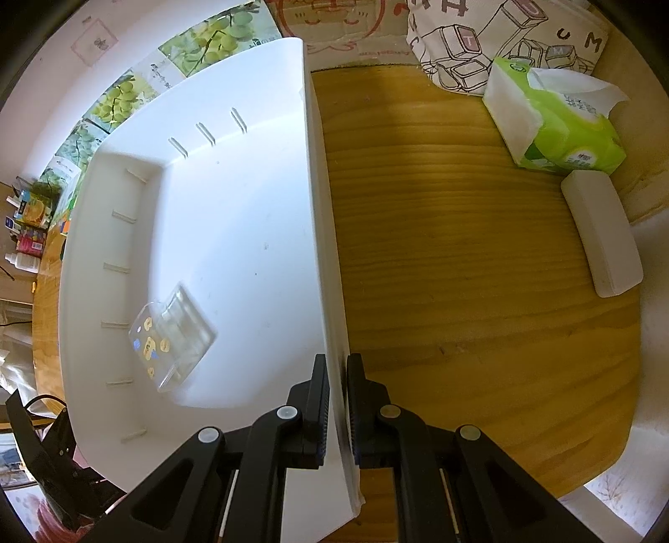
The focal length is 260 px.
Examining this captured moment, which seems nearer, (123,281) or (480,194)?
(480,194)

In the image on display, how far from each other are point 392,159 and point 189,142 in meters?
0.206

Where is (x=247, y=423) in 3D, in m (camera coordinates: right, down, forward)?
(-0.070, 0.100, 0.172)

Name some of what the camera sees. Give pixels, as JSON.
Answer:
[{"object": "green tissue pack", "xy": [551, 125]}, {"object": "white case", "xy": [602, 233]}]

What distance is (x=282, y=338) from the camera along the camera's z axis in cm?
17.6

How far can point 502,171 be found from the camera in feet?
0.551

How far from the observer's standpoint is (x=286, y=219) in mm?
188

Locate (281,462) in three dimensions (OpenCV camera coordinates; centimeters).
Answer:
(-1.7, 5.1, 6.4)

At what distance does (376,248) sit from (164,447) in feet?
0.900

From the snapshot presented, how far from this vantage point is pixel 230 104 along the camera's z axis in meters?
0.171

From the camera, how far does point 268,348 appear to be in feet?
0.580

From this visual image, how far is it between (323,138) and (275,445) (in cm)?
22.0

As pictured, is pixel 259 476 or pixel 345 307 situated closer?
pixel 259 476

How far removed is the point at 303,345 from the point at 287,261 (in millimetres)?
61

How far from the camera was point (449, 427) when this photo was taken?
150 mm

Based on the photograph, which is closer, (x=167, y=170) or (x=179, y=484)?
(x=179, y=484)

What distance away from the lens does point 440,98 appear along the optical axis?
0.611ft

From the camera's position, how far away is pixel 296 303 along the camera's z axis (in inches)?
7.00
